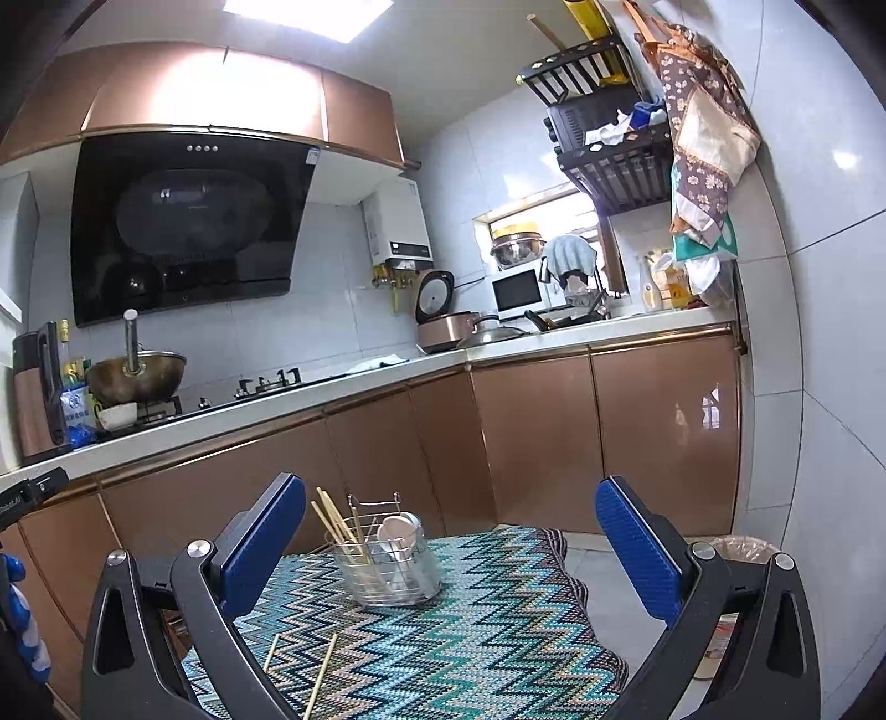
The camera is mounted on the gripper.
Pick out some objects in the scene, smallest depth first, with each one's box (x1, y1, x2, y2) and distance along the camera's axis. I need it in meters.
1. metal wire basket: [327, 493, 442, 607]; 0.424 m
2. white microwave: [490, 259, 566, 316]; 1.619 m
3. white water heater: [363, 177, 433, 270]; 1.619 m
4. rice cooker: [415, 270, 480, 354]; 1.649 m

